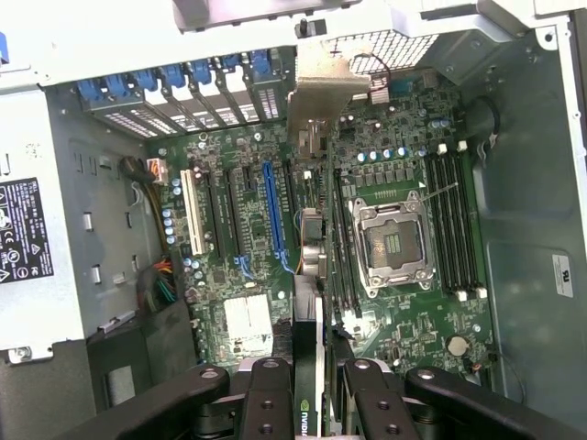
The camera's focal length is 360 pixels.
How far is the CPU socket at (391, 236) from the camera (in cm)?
36.9
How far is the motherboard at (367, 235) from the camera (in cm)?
36.8
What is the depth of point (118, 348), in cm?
24.6
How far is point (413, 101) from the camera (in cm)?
36.8
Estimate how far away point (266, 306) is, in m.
0.37
